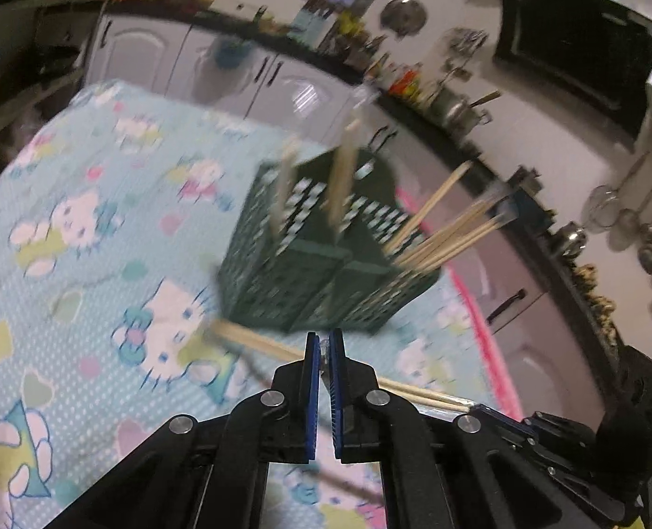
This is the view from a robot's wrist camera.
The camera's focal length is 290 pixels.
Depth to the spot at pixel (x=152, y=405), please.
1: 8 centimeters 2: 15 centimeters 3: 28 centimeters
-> 2
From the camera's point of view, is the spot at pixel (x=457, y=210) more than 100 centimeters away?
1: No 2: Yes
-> 1
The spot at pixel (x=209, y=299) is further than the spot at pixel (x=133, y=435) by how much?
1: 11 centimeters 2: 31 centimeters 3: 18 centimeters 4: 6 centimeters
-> 1
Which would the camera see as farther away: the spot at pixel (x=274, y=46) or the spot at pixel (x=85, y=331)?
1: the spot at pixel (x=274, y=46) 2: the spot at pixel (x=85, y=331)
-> 1
